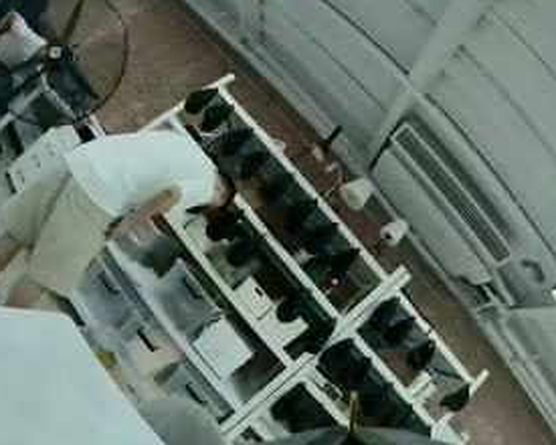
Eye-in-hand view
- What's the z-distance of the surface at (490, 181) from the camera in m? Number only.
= 1.88
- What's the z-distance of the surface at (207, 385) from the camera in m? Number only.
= 1.84
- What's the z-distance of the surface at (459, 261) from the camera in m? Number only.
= 2.27
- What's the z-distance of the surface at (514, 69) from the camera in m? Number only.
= 1.36
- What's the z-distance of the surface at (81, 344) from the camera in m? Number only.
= 0.60
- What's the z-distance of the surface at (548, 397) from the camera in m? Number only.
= 1.87
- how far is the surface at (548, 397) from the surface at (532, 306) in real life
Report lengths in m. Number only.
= 1.07
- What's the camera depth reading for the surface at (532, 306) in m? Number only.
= 1.90
